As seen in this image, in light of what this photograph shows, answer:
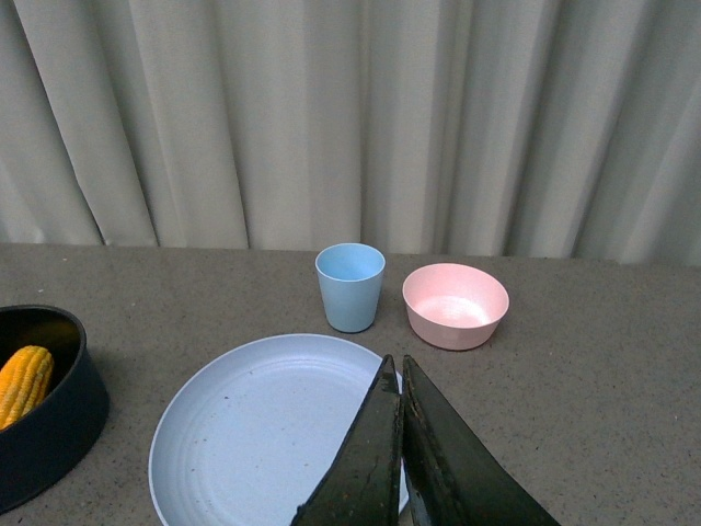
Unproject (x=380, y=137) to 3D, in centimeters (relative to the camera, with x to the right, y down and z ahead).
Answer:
(4.0, -17.9, 59.6)

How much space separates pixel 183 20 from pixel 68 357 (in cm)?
38.7

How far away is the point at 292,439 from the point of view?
38.3 cm

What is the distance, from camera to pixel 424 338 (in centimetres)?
49.4

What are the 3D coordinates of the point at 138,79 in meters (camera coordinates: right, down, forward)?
(-0.271, -0.240, 0.550)

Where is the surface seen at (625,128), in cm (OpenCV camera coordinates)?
(37.3, -19.0, 58.7)

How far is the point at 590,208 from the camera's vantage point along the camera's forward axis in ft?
2.150

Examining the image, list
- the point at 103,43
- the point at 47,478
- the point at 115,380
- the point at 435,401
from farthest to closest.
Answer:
the point at 103,43 → the point at 115,380 → the point at 47,478 → the point at 435,401

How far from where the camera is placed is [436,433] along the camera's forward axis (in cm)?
7.4

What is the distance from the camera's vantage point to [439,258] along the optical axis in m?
0.671

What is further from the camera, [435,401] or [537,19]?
[537,19]

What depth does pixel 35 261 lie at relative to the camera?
25.67 inches

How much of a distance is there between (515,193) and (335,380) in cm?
39.0

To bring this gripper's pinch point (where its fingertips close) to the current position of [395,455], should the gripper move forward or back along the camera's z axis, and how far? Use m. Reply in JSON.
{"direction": "back", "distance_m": 0.030}

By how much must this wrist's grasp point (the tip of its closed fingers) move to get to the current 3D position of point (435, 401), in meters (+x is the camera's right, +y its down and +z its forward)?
(0.008, 0.003, -0.018)

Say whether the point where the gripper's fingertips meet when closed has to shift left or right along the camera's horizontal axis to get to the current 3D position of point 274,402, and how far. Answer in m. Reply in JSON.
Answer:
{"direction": "left", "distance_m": 0.081}

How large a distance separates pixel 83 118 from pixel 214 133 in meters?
0.161

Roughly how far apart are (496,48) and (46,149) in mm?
607

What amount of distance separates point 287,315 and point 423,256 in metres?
0.241

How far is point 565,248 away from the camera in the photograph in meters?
0.663

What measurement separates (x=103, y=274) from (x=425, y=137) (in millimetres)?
490

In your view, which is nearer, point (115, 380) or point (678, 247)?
point (115, 380)

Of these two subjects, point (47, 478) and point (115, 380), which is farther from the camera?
point (115, 380)

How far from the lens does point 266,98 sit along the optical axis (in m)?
0.550

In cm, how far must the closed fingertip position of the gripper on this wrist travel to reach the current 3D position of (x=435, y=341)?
39.5

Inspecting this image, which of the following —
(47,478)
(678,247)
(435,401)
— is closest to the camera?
(435,401)

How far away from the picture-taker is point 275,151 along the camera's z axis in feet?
1.928
